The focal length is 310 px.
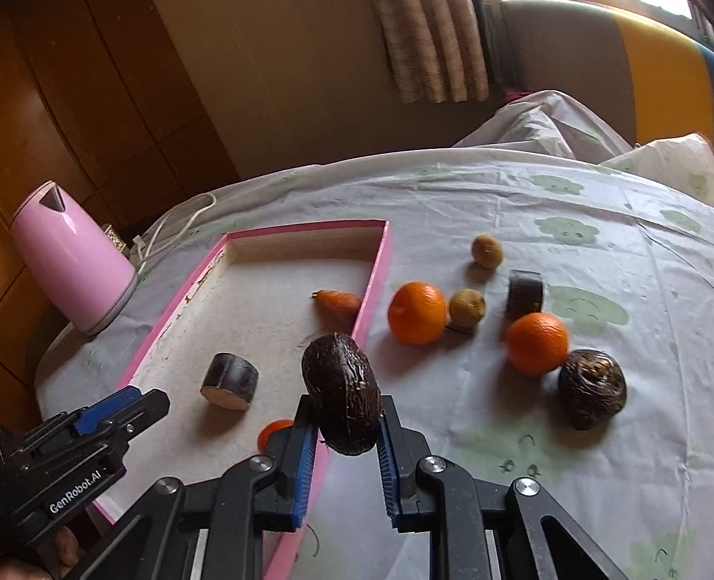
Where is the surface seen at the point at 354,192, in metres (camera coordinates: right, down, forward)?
(-0.002, -0.120, 0.371)

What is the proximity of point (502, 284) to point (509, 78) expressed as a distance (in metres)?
0.976

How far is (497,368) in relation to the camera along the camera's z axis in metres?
0.175

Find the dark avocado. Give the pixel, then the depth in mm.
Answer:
[342,393], 93 mm

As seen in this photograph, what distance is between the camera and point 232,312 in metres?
0.270

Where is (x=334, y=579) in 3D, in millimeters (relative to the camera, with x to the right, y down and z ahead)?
(-10, 142, 104)

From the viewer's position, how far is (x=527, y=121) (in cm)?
49.6

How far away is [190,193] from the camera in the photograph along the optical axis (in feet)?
4.468

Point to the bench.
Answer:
(626, 323)

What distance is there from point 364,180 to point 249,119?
133.6 cm

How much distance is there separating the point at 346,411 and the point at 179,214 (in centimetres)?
61.0

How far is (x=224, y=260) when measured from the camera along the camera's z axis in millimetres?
324

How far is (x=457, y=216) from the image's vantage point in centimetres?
29.7

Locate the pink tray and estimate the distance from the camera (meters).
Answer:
(378, 273), 0.227 meters

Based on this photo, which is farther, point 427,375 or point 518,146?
point 518,146

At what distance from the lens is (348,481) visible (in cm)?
14.6

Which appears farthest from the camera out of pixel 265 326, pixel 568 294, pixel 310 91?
pixel 310 91

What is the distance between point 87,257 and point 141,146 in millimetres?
1108

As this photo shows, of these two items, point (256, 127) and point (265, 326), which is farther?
point (256, 127)

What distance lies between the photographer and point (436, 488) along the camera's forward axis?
0.065 m
